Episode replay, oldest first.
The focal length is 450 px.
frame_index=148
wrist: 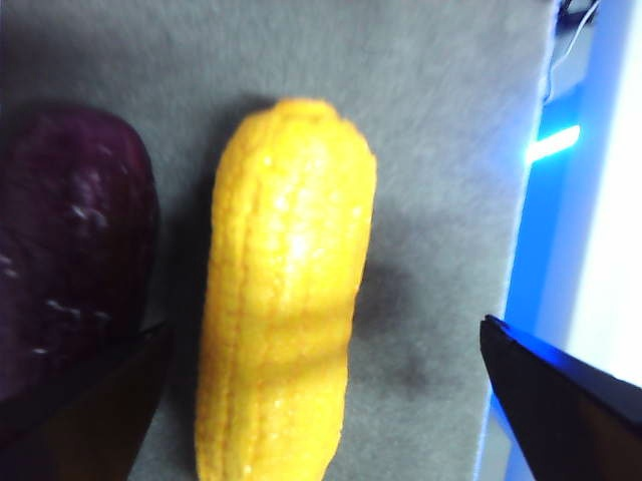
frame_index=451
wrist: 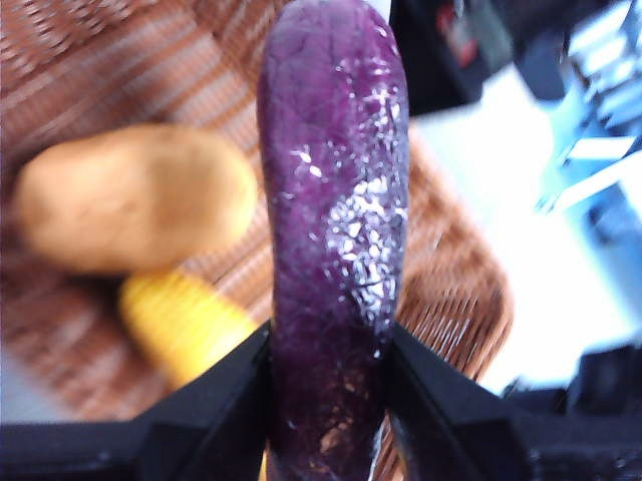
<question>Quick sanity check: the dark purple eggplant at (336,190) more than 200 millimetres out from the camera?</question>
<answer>no</answer>
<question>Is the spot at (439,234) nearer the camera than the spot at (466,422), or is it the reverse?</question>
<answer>spot at (466,422)</answer>
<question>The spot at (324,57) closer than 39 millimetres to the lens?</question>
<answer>no</answer>
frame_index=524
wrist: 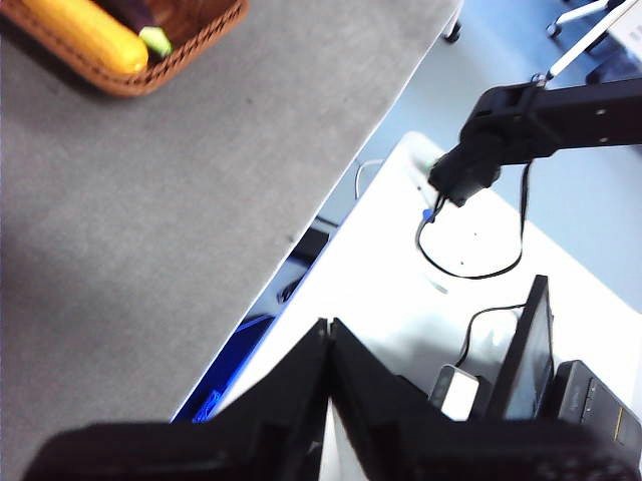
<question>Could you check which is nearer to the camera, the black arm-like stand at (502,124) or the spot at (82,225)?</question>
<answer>spot at (82,225)</answer>
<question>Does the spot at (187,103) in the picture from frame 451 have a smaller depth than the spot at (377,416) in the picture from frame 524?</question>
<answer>no</answer>
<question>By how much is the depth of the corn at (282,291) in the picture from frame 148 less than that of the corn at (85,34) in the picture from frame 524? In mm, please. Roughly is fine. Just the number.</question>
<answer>264</answer>
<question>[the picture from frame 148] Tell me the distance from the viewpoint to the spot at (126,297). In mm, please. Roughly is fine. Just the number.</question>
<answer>128</answer>
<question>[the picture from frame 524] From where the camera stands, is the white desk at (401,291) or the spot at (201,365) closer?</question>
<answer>spot at (201,365)</answer>
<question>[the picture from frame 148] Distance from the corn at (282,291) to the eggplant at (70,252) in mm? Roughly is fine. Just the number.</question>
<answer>56</answer>
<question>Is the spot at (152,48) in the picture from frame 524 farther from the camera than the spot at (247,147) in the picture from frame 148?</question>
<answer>yes</answer>
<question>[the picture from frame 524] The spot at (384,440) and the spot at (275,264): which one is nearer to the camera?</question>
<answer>spot at (384,440)</answer>
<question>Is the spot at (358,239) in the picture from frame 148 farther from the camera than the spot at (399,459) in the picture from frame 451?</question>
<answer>yes</answer>
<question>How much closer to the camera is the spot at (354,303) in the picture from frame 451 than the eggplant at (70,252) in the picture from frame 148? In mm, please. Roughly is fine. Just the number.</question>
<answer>28</answer>
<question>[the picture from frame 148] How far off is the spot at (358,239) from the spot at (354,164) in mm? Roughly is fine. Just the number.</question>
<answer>20</answer>
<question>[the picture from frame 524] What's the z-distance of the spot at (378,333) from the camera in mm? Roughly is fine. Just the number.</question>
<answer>463</answer>
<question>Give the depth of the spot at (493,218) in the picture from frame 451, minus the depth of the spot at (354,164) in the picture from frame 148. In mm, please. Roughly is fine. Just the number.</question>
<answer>410</answer>
